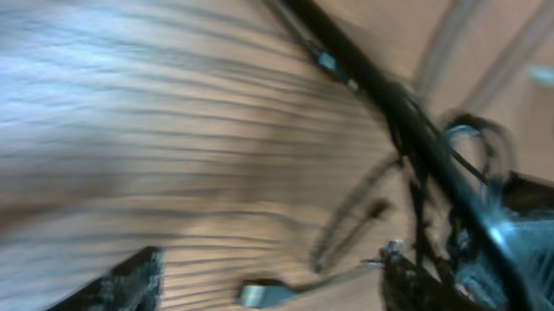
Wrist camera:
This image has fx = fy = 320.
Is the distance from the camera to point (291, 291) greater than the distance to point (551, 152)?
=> No
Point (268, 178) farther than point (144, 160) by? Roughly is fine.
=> Around 5 centimeters, I think.
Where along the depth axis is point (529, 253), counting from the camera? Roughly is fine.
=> Estimated at 9 centimeters.
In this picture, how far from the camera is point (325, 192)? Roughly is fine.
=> It's 22 centimeters away.
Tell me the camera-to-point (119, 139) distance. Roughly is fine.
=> Around 11 centimeters.
